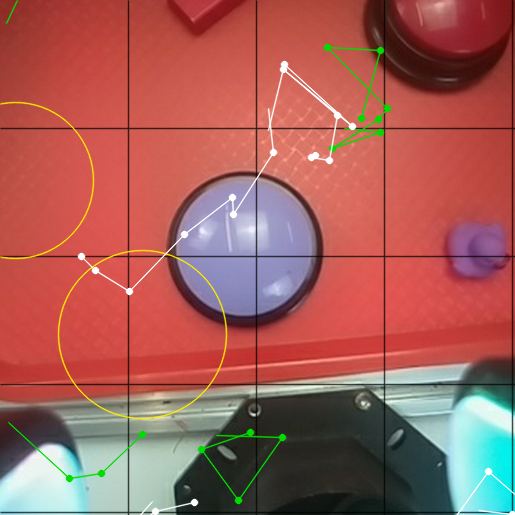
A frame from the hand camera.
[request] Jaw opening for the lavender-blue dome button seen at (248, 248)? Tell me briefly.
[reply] The lavender-blue dome button seen at (248, 248) has a width of 8.1 centimeters.
